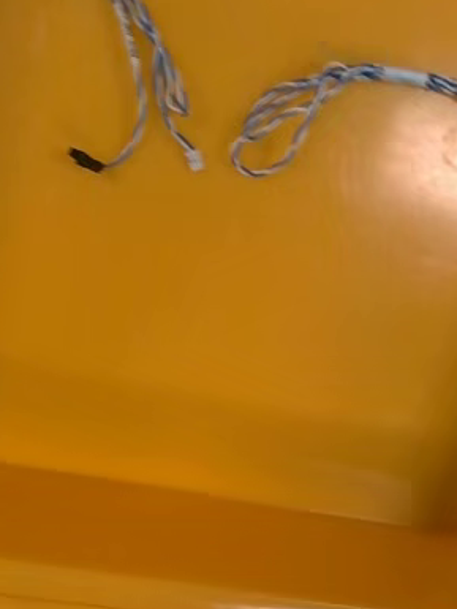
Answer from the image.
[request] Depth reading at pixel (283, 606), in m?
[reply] approximately 0.245 m
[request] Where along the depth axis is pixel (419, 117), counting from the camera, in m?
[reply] approximately 0.280 m
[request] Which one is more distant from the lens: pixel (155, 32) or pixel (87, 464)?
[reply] pixel (87, 464)
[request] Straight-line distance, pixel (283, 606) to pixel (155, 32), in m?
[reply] approximately 0.232 m
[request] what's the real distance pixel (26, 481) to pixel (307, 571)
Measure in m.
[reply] approximately 0.130 m
